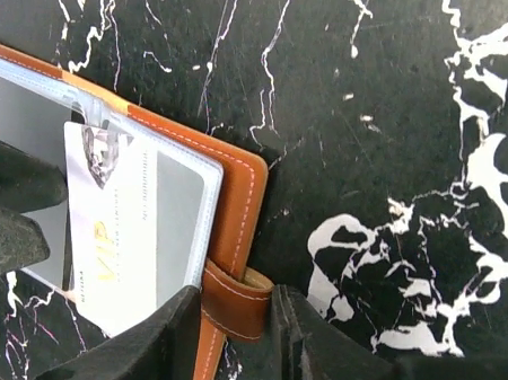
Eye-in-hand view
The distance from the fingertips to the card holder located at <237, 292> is 0.2 cm.
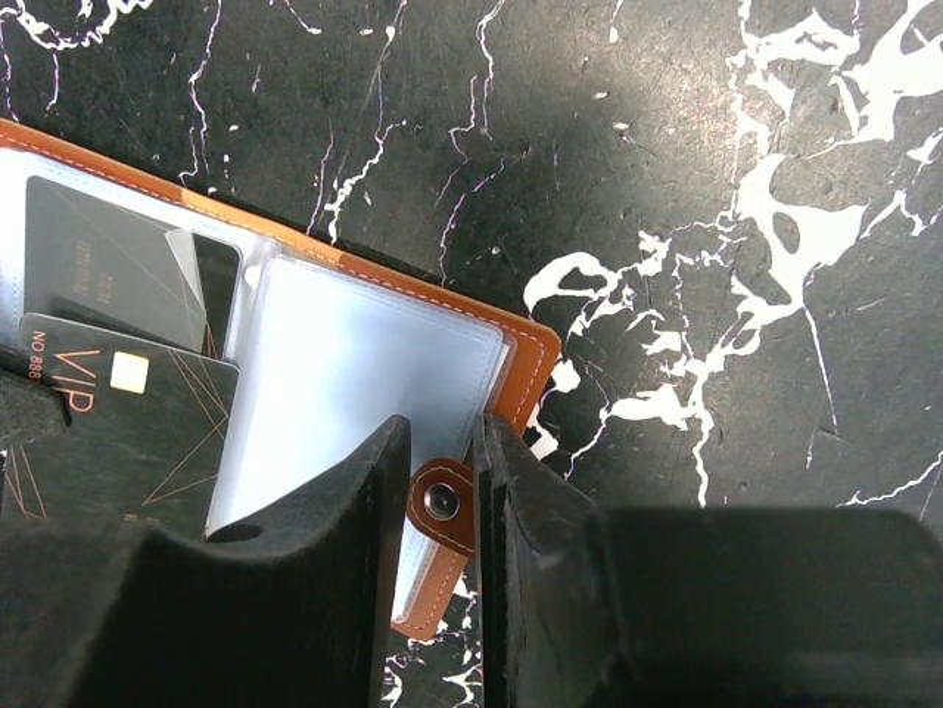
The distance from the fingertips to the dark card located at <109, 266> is 9.4 cm.
